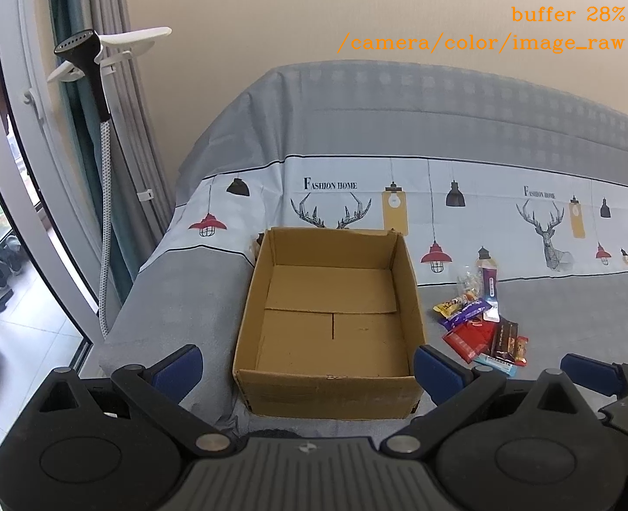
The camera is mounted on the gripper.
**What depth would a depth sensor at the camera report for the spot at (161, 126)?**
approx. 102.1 centimetres

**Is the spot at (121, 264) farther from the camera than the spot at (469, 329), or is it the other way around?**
the spot at (121, 264)

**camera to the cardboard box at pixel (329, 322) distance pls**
approx. 60.9 centimetres

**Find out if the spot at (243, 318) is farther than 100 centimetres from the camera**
no

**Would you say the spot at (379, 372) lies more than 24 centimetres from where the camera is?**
yes

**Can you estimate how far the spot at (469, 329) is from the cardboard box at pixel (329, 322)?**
approx. 28.8 centimetres

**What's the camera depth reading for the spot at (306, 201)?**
approx. 76.0 centimetres

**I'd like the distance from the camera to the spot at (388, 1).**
approx. 71.3 centimetres

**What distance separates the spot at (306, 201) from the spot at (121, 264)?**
approx. 69.1 centimetres

